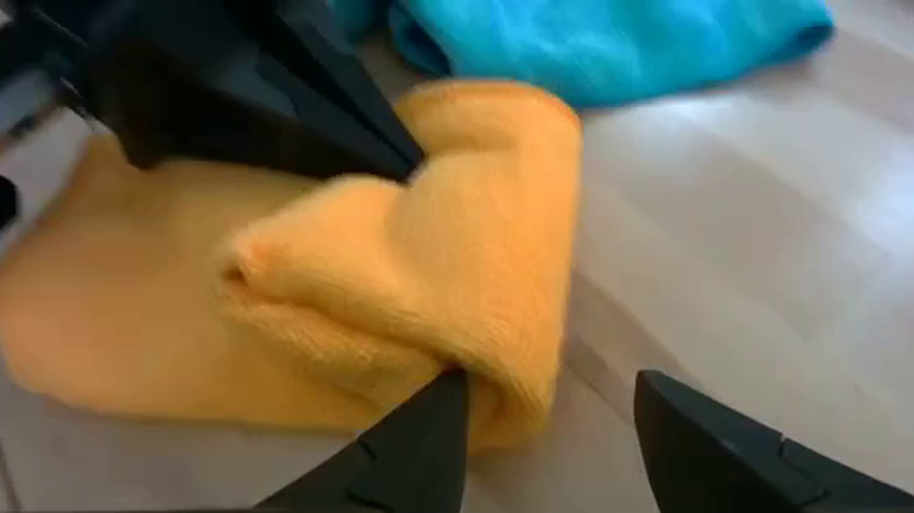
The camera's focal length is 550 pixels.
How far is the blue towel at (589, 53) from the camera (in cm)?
20.7
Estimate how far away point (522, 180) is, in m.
0.138
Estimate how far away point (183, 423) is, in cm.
13.5
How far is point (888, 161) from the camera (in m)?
0.176
